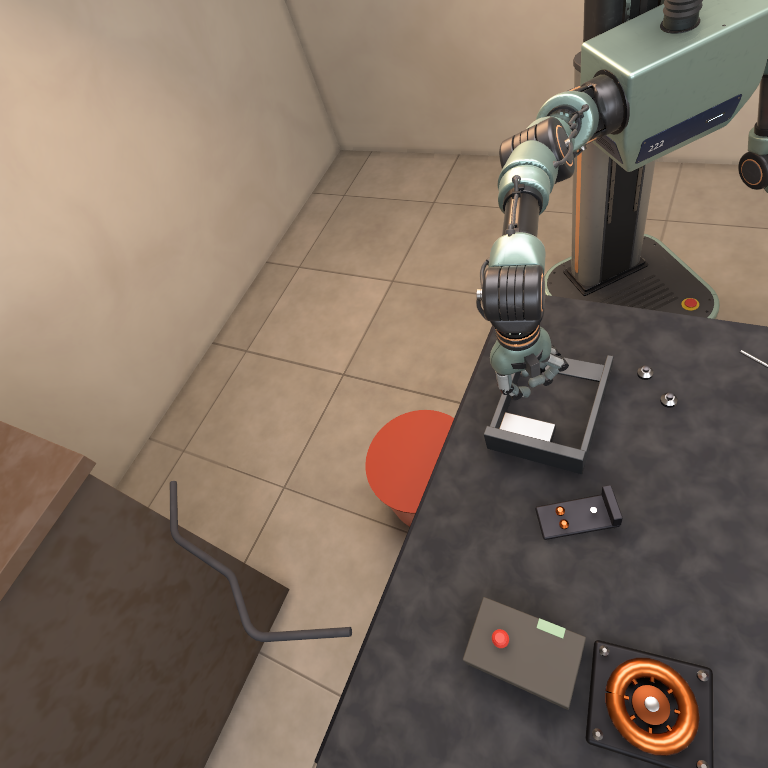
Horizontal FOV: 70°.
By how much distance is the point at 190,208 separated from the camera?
2.225 meters

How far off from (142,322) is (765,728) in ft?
6.992

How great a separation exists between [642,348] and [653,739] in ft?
2.213

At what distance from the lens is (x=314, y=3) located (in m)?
2.393

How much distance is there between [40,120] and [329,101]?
1.511m

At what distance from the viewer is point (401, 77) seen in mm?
2522

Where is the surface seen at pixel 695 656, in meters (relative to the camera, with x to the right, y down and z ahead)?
(0.458, 0.400, 0.811)

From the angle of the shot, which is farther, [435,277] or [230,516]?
[435,277]

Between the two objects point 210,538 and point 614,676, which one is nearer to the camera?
point 614,676

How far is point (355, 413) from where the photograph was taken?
207.9cm

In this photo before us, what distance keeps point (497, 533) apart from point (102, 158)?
177.0 cm

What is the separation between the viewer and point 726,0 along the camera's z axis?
1.060 m

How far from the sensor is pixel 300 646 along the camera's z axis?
5.496ft

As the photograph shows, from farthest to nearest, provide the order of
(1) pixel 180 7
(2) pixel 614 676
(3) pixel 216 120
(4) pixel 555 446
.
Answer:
(3) pixel 216 120 → (1) pixel 180 7 → (4) pixel 555 446 → (2) pixel 614 676

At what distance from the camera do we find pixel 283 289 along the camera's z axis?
2.559 m

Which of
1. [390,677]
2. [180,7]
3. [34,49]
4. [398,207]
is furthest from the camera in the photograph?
[398,207]

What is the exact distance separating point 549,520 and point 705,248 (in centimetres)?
161.0

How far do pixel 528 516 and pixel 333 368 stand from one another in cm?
135.8

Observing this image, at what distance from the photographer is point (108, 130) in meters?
1.854

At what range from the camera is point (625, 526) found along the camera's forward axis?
3.058 feet

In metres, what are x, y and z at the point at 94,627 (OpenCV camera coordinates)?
(-0.585, 0.492, 1.115)

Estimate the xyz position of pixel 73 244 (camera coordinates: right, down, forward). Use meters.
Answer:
(-1.031, -0.463, 1.831)

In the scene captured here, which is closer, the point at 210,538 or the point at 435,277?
the point at 210,538
